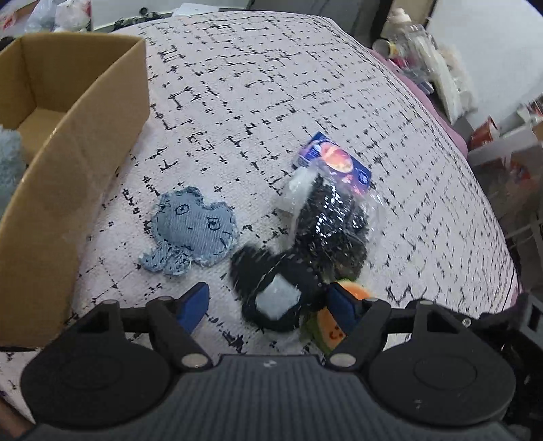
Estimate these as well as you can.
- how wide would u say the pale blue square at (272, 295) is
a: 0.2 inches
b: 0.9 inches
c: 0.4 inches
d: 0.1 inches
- b
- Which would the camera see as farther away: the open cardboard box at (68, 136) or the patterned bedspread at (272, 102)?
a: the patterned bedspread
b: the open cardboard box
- a
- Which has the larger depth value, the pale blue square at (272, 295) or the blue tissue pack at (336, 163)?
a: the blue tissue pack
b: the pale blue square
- a
